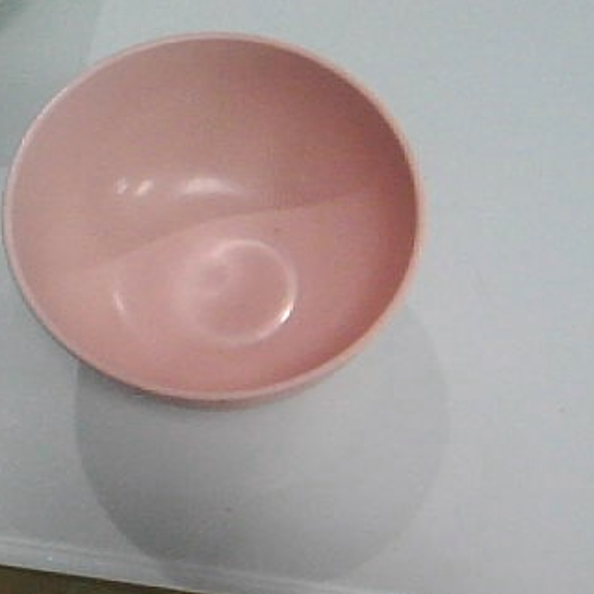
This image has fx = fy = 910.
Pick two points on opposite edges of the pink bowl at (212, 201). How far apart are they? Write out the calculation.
Real span ≈ 13.4 cm
Opposite edges: (4, 218), (418, 218)
Apparent span = 418 - 4 = 414 px
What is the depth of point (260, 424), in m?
0.338
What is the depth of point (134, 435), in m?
0.335
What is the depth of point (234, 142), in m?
0.353
